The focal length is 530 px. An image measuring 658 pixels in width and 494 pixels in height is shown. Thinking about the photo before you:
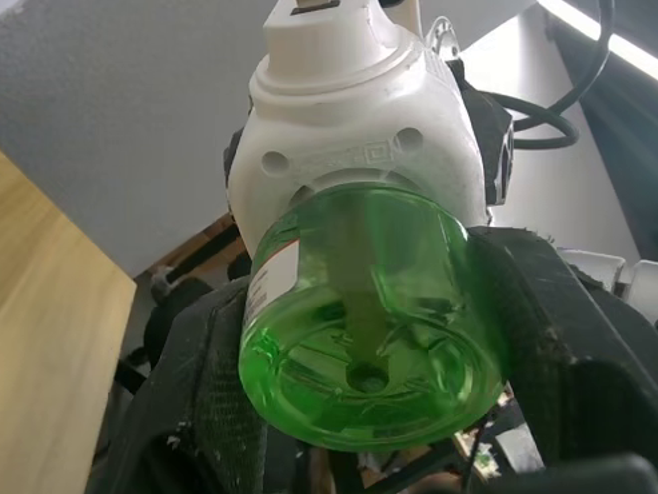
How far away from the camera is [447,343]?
0.256ft

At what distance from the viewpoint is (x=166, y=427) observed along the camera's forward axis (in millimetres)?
64

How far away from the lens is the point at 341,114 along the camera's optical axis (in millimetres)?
96

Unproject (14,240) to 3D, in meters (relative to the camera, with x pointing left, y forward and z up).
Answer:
(0.257, 0.424, 0.005)

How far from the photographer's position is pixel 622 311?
7.2 cm

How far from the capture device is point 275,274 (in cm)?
8.3

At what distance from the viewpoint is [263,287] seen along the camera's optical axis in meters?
0.083

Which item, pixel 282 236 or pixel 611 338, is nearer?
pixel 611 338

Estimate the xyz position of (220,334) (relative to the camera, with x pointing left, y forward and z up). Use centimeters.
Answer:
(1.7, 8.3, -1.4)

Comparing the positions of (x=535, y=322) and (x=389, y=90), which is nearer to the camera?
(x=535, y=322)

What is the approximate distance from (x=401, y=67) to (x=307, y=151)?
0.023 metres

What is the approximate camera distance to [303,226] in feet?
0.291

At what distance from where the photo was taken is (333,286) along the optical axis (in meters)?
0.076

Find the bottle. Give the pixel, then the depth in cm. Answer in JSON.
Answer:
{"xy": [366, 330], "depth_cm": 7.8}

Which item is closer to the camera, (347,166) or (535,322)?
(535,322)

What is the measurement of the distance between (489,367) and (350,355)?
0.021m

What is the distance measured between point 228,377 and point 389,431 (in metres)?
0.032

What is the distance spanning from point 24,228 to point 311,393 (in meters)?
0.441
